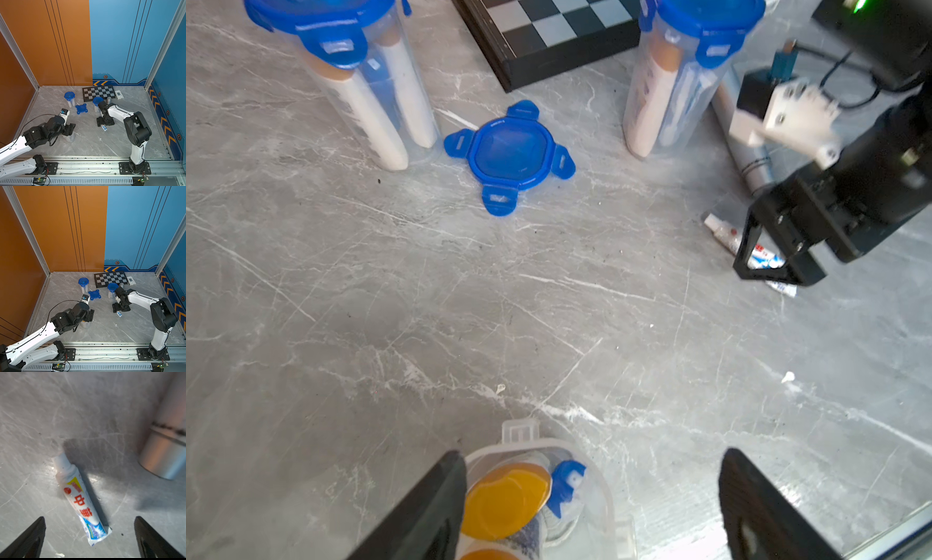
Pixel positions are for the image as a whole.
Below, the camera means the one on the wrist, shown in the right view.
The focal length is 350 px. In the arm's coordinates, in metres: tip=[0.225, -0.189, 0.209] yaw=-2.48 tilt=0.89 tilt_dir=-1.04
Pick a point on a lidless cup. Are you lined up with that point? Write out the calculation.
Lidless cup: pixel (606, 500)
Spot straight below the gripper: (557, 445)
Error right in the picture ~ 0.035 m
Error up in the picture ~ -0.033 m
Picture right, in the arm's axes = (cos(yaw), sin(yaw)) = (cos(-2.48), sin(-2.48)) = (-0.789, -0.614)
Picture up, in the arm's axes = (-sin(yaw), cos(yaw)) = (0.614, -0.789)
Move = error right * picture right + error up * picture up = 0.035 * (-0.789, -0.614) + (-0.033) * (0.614, -0.789) = (-0.048, 0.005) m
Target = tip + move = (0.225, -0.189) + (-0.048, 0.005) = (0.177, -0.184) m
Distance to move = sqrt((-0.048)**2 + 0.005**2) = 0.048 m
Lined up (within 0.02 m)? 0.048 >= 0.02, so no
